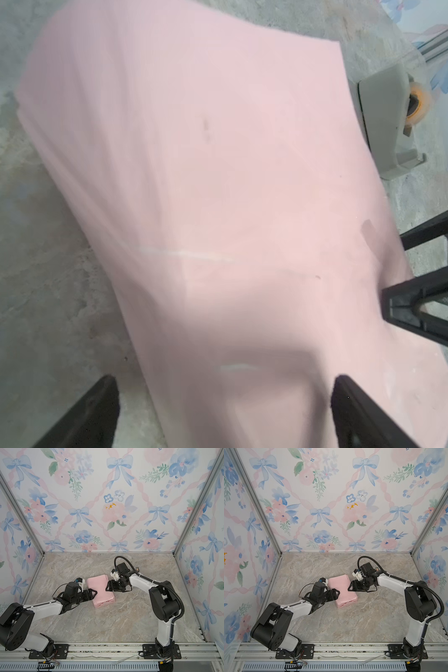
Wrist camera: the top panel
how much further forward from fingertips to the small beige tape dispenser at 386,118
289 millimetres
Looking at the gripper, is the small beige tape dispenser at 386,118 off to its left or its right?
right
Gripper vs the small beige tape dispenser at 386,118 in the camera picture: move up or move down to point straight at it?
up
